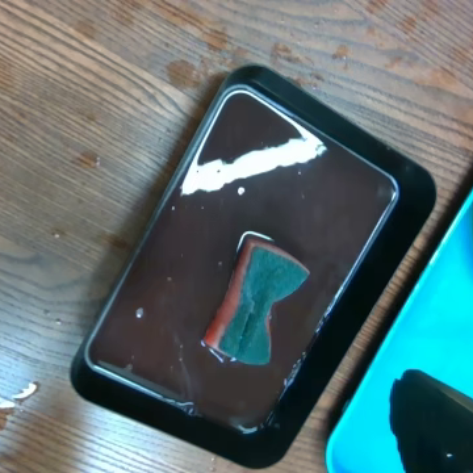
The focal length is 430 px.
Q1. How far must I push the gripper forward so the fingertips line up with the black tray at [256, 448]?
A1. roughly 0.175 m

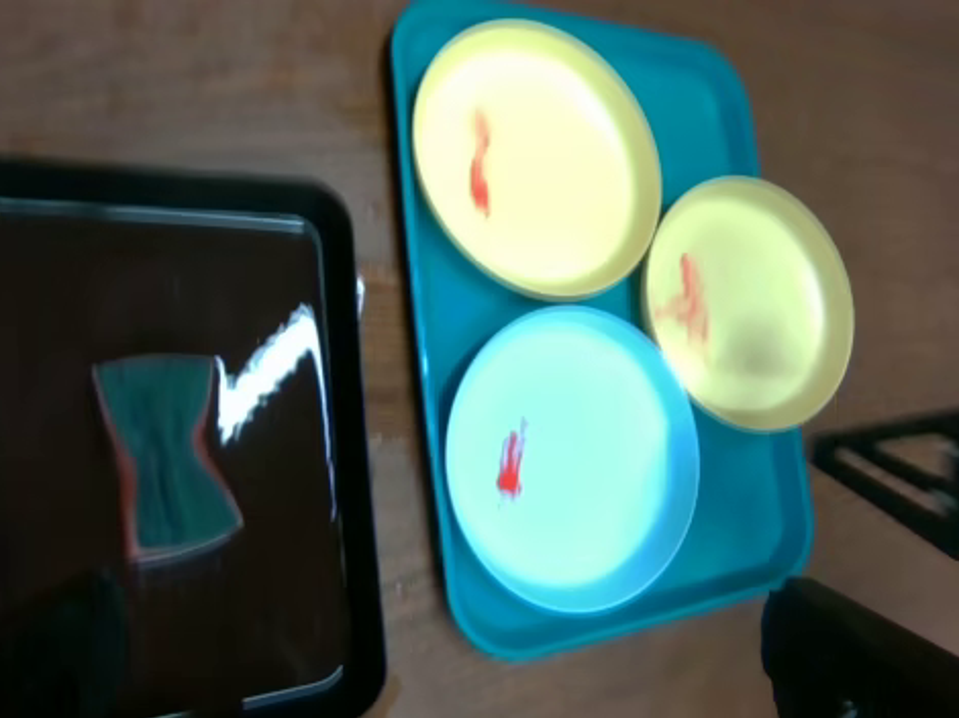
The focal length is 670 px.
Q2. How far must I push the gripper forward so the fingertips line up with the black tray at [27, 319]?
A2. roughly 0.221 m

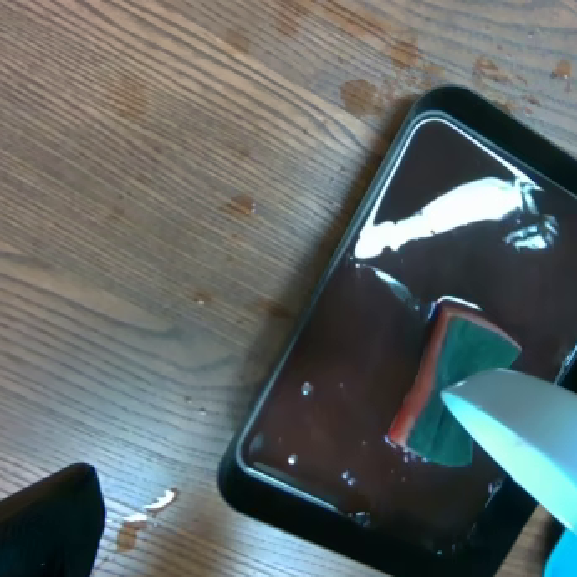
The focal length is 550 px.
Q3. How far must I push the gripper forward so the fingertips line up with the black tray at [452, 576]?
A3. roughly 0.173 m

